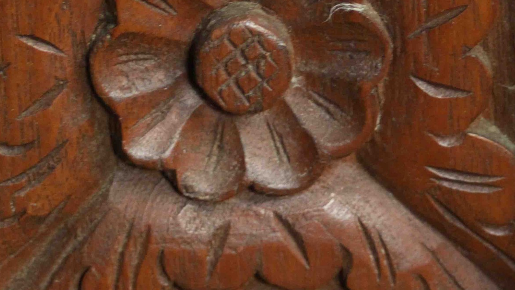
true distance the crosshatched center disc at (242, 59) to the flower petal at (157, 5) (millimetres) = 26
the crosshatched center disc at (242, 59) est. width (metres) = 0.025
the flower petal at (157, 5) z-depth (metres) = 0.429
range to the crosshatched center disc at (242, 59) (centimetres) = 42.7
